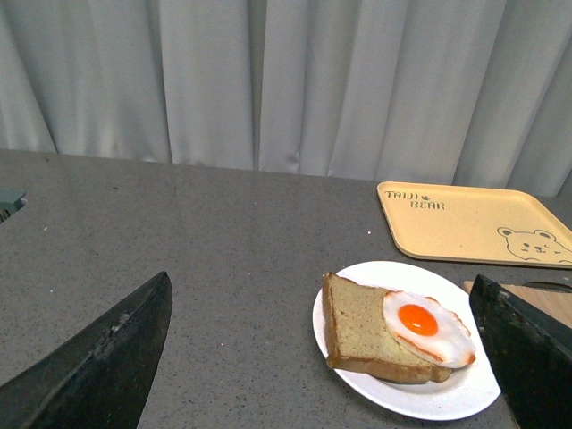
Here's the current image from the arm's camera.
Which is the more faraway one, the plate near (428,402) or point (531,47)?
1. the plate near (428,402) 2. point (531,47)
2
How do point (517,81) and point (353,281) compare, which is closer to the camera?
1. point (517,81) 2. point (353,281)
2
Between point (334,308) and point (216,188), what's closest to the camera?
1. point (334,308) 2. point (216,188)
1
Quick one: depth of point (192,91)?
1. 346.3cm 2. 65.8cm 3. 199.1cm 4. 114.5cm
2
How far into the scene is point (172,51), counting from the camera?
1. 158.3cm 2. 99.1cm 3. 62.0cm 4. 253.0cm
3
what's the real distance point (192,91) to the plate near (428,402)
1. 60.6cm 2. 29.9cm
1
